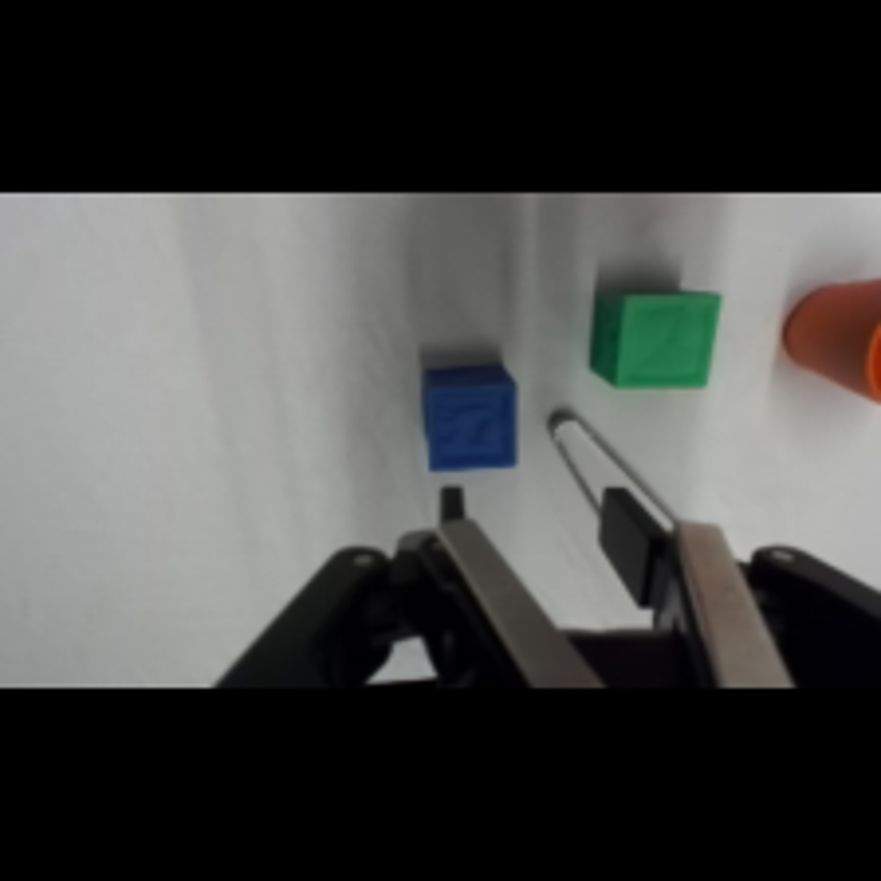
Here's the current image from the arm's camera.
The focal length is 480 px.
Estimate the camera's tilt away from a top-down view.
about 18°
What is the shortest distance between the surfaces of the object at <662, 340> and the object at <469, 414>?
about 5.8 cm
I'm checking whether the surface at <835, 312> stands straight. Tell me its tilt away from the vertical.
about 7°
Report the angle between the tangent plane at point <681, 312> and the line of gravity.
about 86°
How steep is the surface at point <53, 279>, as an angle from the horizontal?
about 0°
